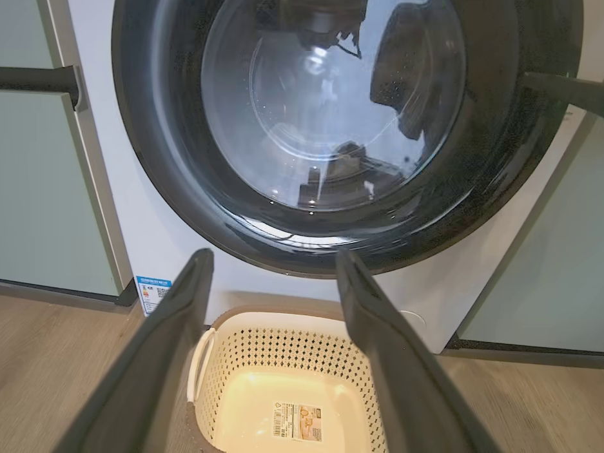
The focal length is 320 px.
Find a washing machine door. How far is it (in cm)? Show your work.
Location: (155, 138)
Opposite edges: (127, 133), (554, 133)
Apparent size = 554 - 127 = 427 px
Actual size ~ 48.0 cm
Distance = focal length * actual size / apparent size = 320 * 48.0 / 427 = 36.0 cm
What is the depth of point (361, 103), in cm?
38.3
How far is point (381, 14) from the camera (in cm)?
33.0
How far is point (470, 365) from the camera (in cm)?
62.7
